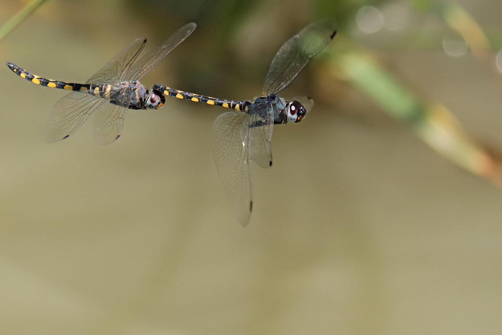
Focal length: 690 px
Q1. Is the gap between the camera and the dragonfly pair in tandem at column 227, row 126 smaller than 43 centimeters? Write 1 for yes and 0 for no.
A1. 1

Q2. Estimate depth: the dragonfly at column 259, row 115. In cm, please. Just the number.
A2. 18.5

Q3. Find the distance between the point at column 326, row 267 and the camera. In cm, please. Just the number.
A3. 27.1

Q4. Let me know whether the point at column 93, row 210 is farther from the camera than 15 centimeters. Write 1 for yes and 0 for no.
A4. 1

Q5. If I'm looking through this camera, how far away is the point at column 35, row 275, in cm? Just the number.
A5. 24.8

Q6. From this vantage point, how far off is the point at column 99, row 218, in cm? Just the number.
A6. 26.9

